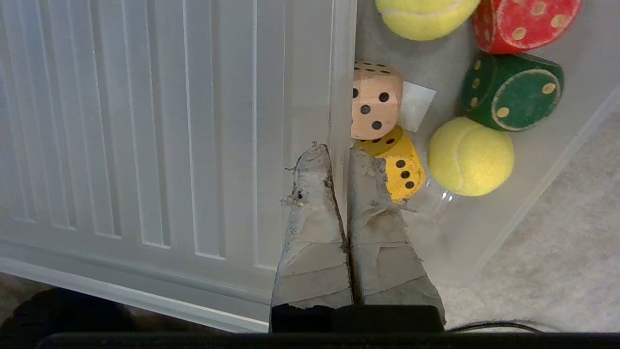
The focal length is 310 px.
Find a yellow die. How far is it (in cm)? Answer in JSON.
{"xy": [405, 170], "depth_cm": 25.3}
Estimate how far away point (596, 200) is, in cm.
32.7
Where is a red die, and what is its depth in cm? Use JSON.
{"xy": [526, 22], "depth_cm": 19.2}
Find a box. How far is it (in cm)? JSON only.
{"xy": [460, 232], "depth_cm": 32.2}
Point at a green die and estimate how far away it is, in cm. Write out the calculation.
Pixel: (511, 92)
Endpoints: (500, 131), (522, 54)
Size in pixels = sqrt((522 - 500)^2 + (131 - 54)^2) = 80 px
Real size ≈ 5.4 cm
Distance = focal length * real size / size in pixels = 310 * 5.4 / 80 = 20.9 cm
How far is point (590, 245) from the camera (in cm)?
36.2
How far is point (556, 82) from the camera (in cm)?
21.0
